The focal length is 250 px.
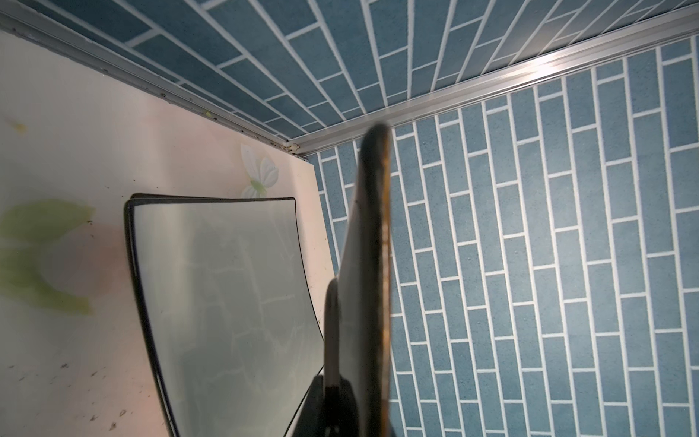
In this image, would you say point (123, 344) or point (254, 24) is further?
point (254, 24)

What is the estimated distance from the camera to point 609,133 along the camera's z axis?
1.471 ft

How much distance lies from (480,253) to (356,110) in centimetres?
34.9

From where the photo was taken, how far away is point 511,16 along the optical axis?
12.71 inches

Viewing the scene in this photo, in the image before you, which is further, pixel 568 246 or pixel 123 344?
pixel 568 246

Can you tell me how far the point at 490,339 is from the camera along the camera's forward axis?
1.630 ft

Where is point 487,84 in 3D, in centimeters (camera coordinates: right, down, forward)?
(23.9, -21.5, 46.5)

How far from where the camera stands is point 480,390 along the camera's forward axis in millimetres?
504

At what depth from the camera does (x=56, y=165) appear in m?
0.134

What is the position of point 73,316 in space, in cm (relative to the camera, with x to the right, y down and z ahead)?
(-14.7, 4.8, 12.3)

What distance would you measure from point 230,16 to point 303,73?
11.3 cm

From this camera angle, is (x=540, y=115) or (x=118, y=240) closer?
(x=118, y=240)

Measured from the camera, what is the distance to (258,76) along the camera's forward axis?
0.310 metres

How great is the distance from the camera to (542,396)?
1.569 ft

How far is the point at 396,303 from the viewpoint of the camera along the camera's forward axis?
0.537m

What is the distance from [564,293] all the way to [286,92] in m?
0.575

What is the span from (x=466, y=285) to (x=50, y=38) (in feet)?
1.991

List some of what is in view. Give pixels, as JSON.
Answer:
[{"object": "held plate", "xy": [371, 267]}]
